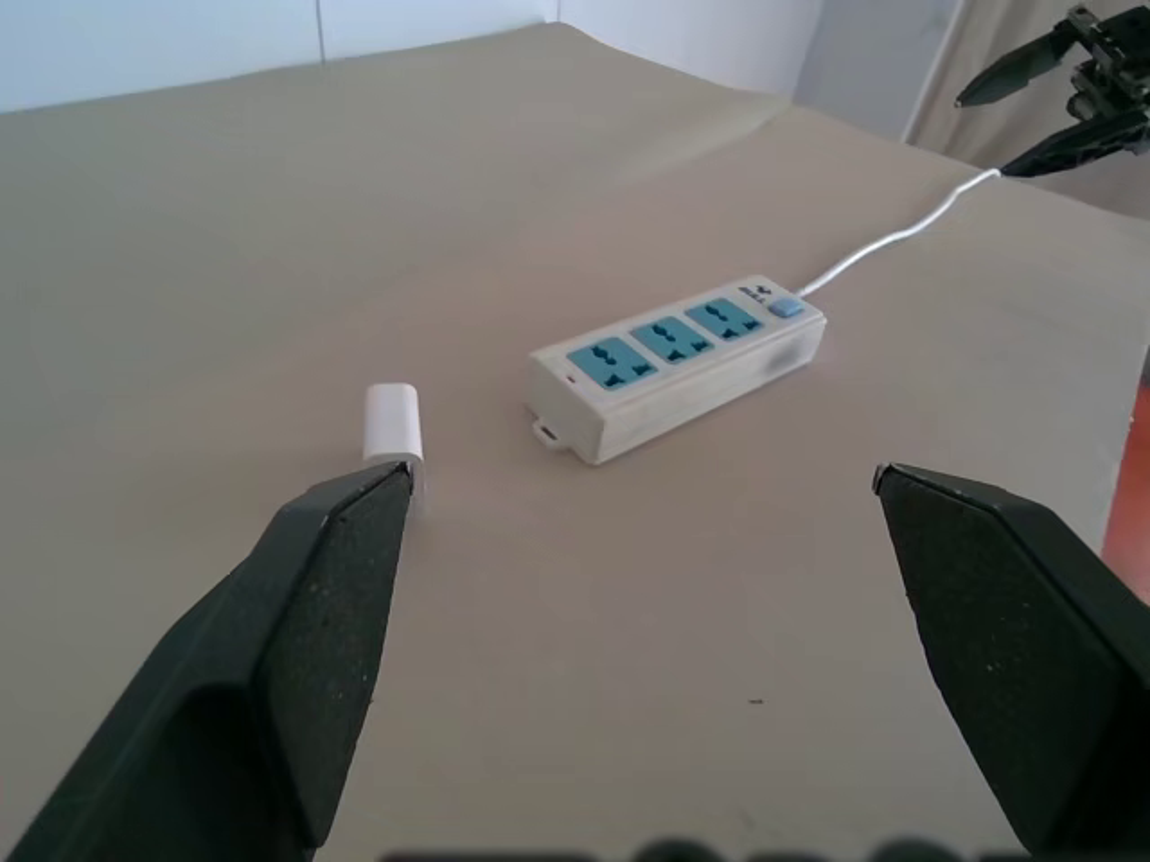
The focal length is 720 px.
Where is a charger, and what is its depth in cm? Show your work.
Pixel: (392, 421)
Edge pixels: (363, 441), (423, 441)
Size in the image = 423 − 363 = 60 px
Physical size ≈ 2.4 cm
Depth = focal length × physical size ÷ size in the image = 720 × 2.4 ÷ 60 = 28.8 cm
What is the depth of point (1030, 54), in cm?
48.7
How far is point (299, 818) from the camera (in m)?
0.07
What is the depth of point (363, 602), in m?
0.08
